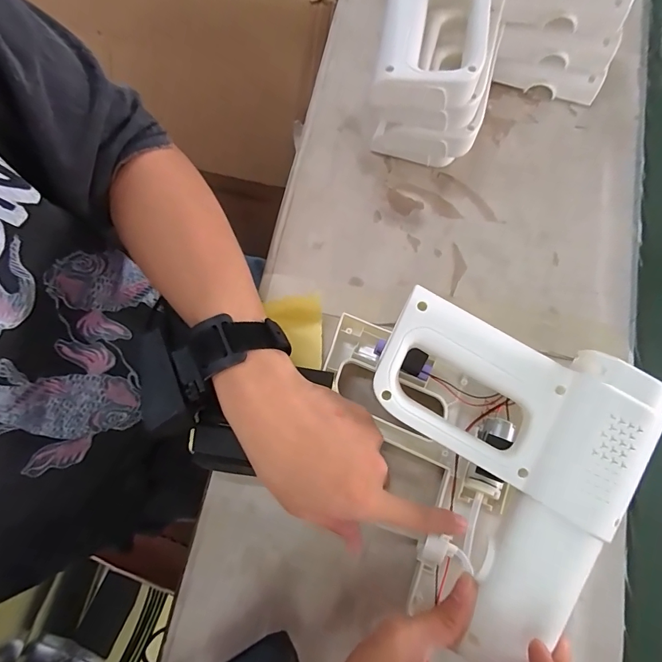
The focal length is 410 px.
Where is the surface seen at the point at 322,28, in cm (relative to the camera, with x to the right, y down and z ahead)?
(-0.9, -35.2, 49.3)

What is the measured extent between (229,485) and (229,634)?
0.361 ft

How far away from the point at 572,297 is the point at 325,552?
315 millimetres

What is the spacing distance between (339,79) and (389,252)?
20.9 centimetres

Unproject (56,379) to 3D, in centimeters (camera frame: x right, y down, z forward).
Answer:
(-21.7, 3.9, 33.2)

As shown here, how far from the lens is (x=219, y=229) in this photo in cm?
30.5

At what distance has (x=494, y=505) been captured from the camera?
306 millimetres

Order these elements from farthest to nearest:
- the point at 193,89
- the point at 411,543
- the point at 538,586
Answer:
the point at 193,89, the point at 411,543, the point at 538,586

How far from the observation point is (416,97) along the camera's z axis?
33.1cm

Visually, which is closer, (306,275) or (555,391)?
(555,391)

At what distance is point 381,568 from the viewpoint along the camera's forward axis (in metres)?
0.32

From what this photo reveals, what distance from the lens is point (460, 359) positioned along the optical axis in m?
0.27

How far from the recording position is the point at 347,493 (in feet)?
0.80

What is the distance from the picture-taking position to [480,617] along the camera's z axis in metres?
0.25

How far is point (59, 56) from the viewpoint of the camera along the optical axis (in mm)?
265

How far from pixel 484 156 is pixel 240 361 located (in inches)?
13.26

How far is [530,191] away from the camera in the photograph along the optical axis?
406 mm

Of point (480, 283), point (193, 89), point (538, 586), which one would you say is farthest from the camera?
point (193, 89)

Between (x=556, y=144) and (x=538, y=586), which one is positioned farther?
(x=556, y=144)

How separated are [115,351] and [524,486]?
0.35 metres

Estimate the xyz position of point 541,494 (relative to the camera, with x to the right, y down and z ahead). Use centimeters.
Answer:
(13.1, 10.2, 24.8)

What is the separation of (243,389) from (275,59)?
1.456 feet

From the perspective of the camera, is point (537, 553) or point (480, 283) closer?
point (537, 553)
